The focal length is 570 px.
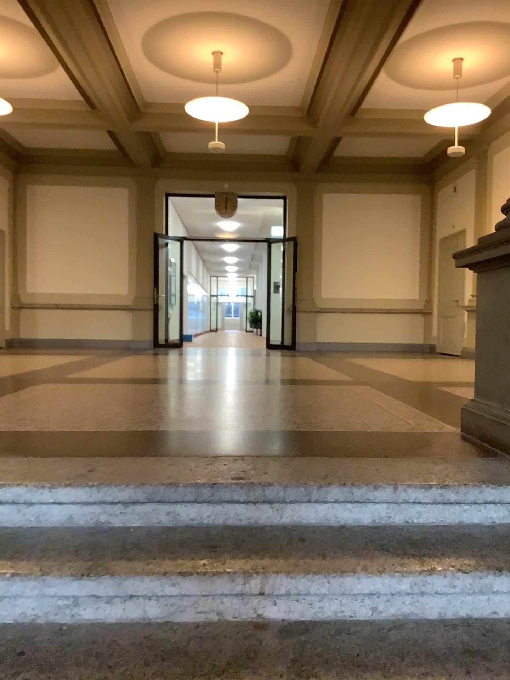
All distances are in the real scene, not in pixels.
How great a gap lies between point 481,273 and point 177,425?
1.62 meters

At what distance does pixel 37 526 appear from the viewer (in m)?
1.87

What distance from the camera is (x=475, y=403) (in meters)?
2.62

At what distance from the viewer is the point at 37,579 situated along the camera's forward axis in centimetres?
159

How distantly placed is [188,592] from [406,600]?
2.05 ft

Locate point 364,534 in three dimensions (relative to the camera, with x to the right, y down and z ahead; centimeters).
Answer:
(36, 66, 186)

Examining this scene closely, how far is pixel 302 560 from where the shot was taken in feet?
5.46

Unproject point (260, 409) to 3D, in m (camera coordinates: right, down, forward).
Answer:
(0.04, 0.45, 3.33)

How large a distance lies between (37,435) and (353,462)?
1.44m

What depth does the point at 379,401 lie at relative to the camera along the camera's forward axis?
3.62 metres

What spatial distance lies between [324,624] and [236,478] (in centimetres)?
56

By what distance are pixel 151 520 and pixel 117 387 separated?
224cm

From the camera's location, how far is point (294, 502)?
76.7 inches

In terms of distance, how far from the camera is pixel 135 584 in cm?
159

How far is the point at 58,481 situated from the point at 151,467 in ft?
1.07

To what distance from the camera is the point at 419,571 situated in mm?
1633

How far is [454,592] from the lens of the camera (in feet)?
5.36

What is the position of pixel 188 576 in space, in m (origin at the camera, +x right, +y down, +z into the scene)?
(-0.18, 0.69, 1.60)
